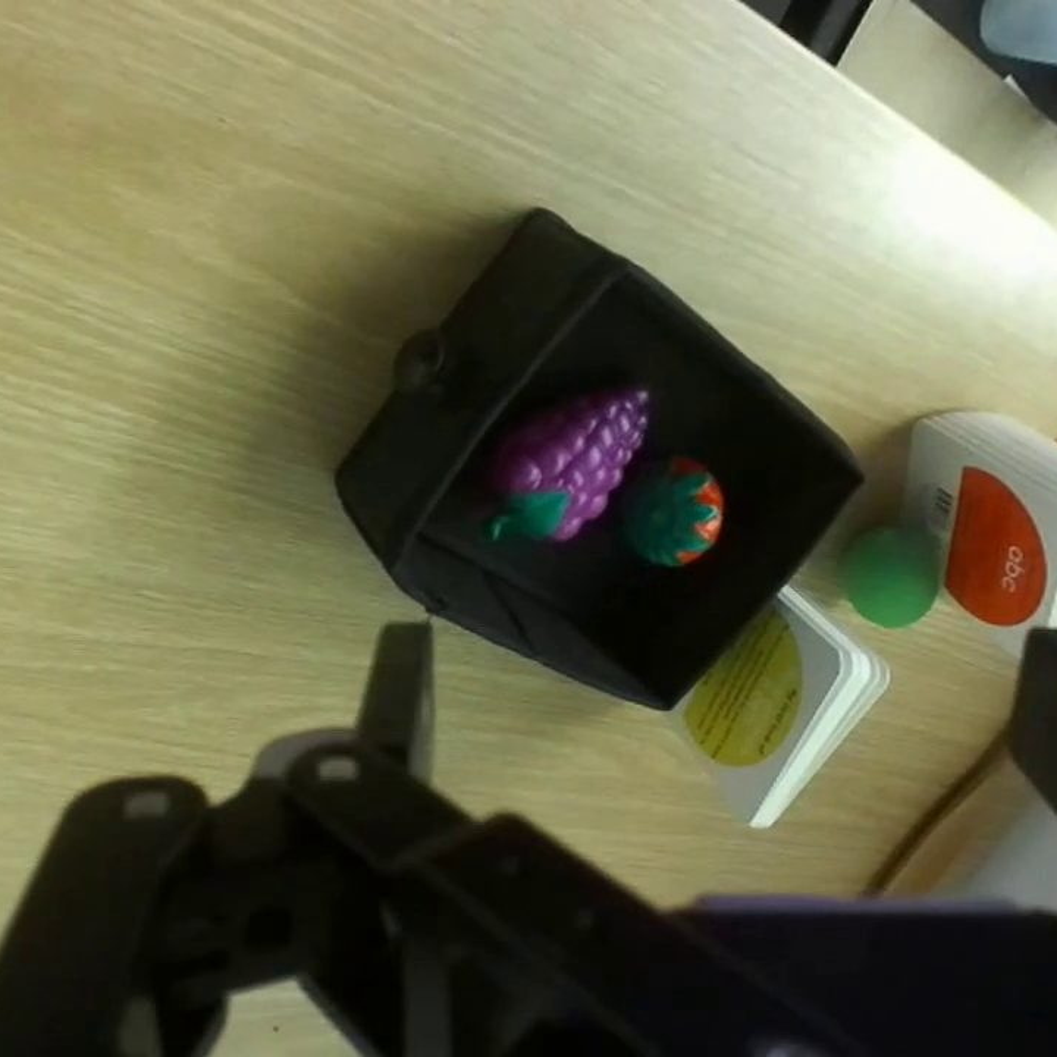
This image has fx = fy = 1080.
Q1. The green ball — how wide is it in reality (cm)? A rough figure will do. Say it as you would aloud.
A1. Five centimetres.

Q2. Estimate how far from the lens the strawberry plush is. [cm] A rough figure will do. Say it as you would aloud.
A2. Forty-five centimetres.

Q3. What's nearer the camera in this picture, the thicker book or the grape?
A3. The grape.

